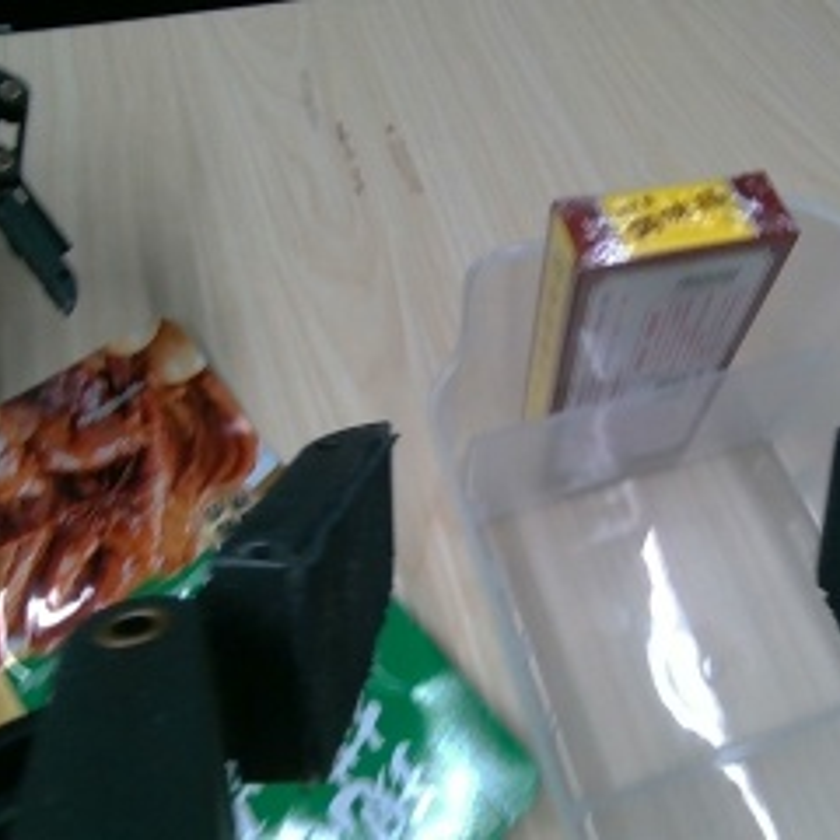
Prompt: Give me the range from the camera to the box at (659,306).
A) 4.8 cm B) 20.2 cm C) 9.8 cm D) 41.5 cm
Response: B)

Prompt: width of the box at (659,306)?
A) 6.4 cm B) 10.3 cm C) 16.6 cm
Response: A)

